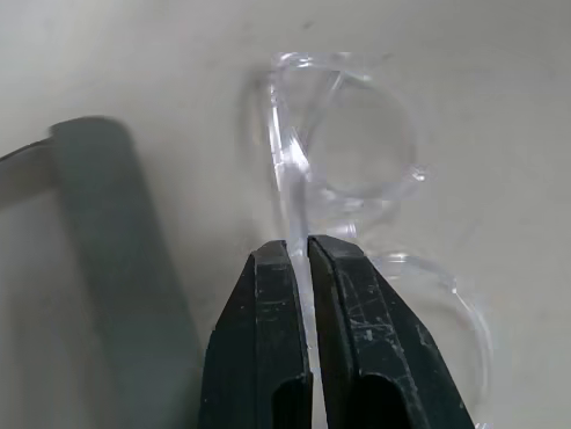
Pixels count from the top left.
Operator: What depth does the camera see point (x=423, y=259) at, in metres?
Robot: 0.132
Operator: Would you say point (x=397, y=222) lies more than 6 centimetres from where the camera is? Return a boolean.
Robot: true
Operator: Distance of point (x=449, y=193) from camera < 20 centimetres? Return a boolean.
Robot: true
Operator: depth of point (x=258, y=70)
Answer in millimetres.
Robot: 153
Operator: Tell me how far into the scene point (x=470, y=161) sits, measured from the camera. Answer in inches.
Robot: 5.4
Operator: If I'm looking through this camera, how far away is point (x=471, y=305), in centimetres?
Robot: 13.0
